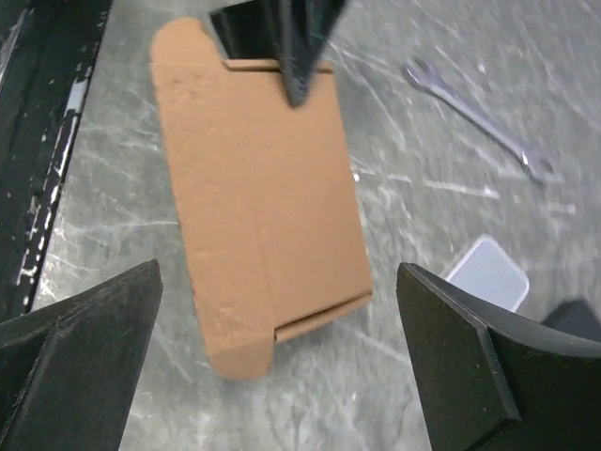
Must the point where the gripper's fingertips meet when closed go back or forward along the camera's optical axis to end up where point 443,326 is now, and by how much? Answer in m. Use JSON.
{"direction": "back", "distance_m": 0.045}

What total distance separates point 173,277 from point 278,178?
4.84 inches

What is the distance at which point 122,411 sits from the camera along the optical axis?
117mm

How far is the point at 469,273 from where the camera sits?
15.07 inches

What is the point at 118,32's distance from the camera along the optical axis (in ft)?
1.239

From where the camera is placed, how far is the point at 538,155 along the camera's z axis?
48.9 centimetres

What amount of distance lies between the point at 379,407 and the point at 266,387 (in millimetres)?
99

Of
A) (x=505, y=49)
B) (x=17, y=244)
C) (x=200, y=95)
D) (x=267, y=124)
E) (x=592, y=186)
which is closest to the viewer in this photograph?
(x=200, y=95)

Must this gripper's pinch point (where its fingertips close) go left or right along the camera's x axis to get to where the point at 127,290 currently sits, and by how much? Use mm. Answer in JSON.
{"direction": "left", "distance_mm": 44}

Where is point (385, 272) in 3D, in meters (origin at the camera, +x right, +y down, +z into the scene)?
(0.079, 0.043, 0.381)

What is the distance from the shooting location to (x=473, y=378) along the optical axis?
8.8 cm

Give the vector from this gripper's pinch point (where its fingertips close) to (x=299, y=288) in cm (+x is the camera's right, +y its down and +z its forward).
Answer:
(0.7, 2.5, 12.8)

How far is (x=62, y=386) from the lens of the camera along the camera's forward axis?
0.087 metres

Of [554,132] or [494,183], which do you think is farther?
[554,132]

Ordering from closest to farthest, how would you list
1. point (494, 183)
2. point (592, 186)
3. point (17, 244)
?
point (17, 244) → point (494, 183) → point (592, 186)

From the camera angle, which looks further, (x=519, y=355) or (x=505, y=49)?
(x=505, y=49)

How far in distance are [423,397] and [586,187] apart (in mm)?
503

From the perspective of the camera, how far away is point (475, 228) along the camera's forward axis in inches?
16.92

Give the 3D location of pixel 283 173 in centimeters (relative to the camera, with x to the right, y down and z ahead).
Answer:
(-1.2, -3.6, 27.8)

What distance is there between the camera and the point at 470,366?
0.089 meters

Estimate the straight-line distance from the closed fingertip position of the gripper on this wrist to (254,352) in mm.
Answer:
128

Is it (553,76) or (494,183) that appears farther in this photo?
(553,76)

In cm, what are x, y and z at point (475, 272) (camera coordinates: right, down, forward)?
(16.5, 4.5, 38.6)

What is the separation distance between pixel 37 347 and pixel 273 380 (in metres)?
0.263

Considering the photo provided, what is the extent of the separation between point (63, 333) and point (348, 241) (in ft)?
0.774

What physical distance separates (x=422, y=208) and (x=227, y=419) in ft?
0.876

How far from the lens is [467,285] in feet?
1.241
